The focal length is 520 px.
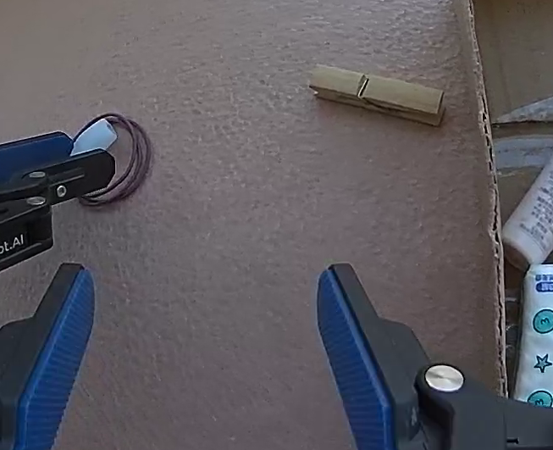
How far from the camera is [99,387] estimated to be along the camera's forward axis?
0.220 m

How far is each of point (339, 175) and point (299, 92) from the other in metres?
0.046

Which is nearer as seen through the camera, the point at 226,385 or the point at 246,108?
the point at 226,385

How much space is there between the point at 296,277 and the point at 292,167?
0.159 feet

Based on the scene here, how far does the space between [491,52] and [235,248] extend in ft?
0.460

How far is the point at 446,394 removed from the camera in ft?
0.264

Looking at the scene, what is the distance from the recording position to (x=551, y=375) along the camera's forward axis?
140mm

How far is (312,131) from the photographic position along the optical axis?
8.99 inches

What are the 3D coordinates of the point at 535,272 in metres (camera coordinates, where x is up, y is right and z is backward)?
(-0.018, 0.083, -0.154)

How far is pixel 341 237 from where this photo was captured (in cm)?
21.1

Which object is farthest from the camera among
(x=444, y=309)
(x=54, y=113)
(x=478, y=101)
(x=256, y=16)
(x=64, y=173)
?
(x=54, y=113)

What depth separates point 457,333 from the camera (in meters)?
0.186

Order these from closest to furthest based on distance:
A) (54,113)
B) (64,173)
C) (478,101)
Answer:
1. (478,101)
2. (64,173)
3. (54,113)

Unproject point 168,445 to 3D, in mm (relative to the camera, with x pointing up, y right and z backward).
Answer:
(-94, -42, -204)

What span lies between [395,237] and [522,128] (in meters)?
0.069

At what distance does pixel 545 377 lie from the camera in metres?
0.141

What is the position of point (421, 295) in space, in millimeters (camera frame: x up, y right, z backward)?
(-28, 55, -195)

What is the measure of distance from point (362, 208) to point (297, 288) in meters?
0.041

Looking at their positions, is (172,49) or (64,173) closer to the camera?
(64,173)

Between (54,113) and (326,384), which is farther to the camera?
(54,113)

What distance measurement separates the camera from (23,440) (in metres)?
0.070

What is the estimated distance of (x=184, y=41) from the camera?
0.877 ft

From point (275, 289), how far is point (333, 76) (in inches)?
3.68
